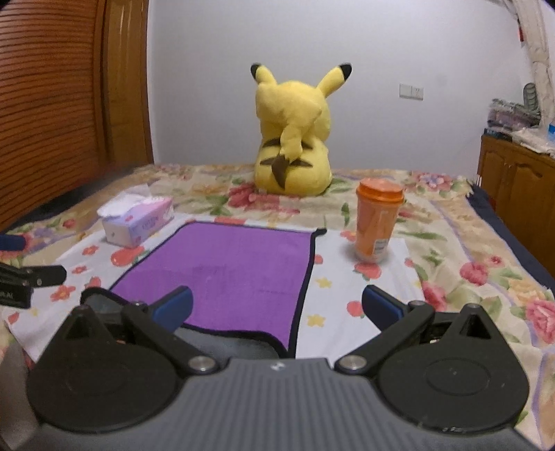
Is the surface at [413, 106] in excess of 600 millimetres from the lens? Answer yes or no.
yes
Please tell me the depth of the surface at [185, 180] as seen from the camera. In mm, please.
936 millimetres
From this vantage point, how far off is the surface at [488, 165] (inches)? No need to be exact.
50 inches
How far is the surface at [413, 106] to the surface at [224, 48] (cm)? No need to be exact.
136 centimetres
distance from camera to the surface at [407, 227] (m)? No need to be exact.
0.58 metres
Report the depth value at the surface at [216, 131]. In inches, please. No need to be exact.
70 inches
